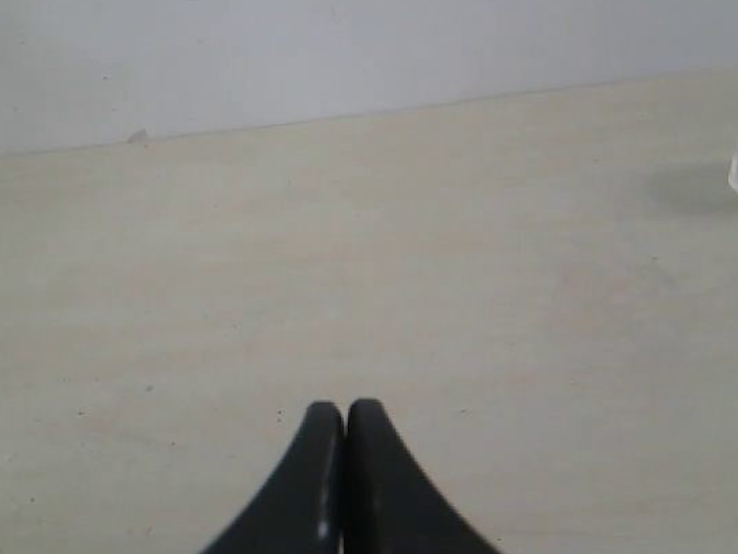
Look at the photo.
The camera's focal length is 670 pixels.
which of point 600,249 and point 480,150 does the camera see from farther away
point 480,150

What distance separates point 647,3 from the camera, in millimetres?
596

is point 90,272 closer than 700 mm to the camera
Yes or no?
yes

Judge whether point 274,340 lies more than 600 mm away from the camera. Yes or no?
no

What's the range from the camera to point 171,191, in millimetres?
574

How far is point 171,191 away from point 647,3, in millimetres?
445

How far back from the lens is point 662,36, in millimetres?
615

